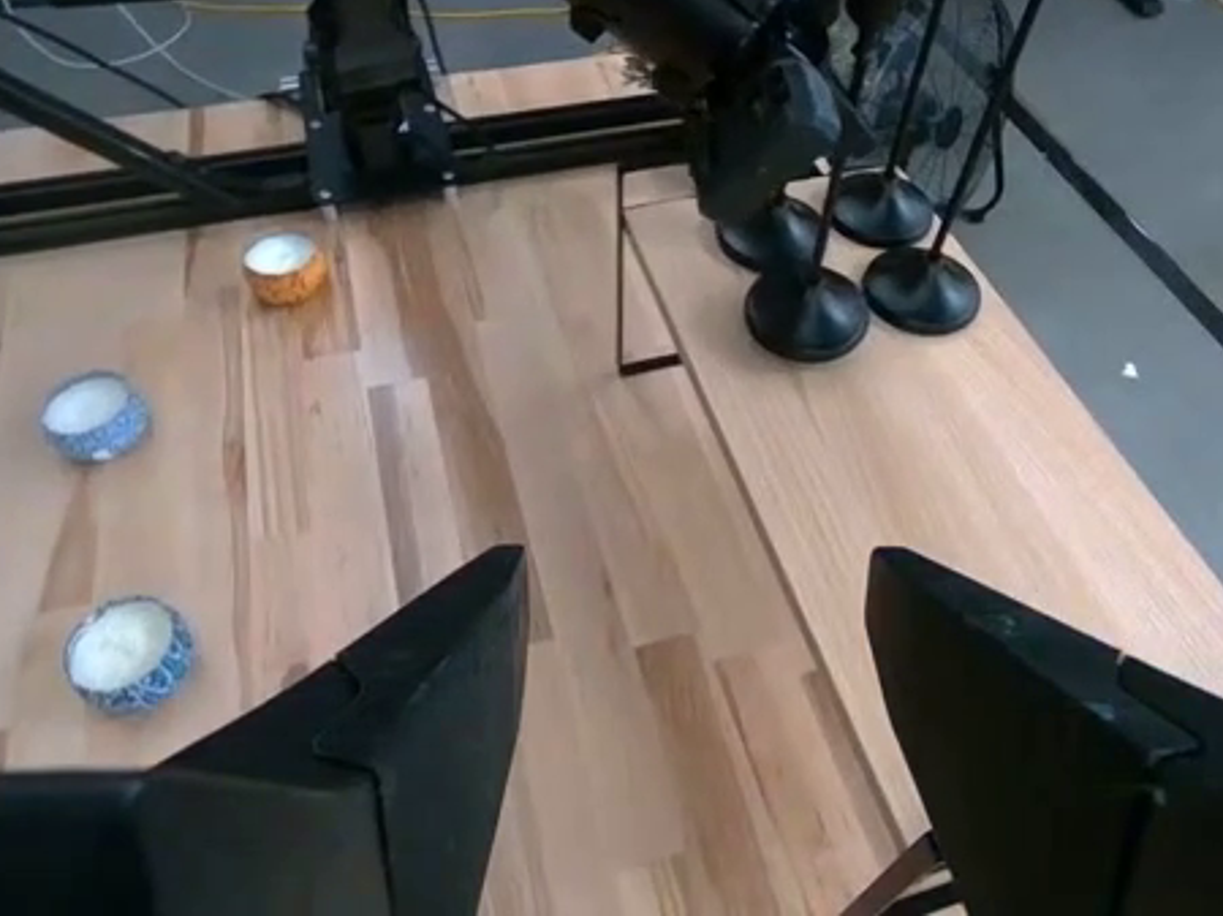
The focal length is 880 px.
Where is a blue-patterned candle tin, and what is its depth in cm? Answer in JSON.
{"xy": [129, 645], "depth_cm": 48.9}
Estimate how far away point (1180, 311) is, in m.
1.99
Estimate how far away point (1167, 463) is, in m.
1.71
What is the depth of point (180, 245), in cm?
74.5
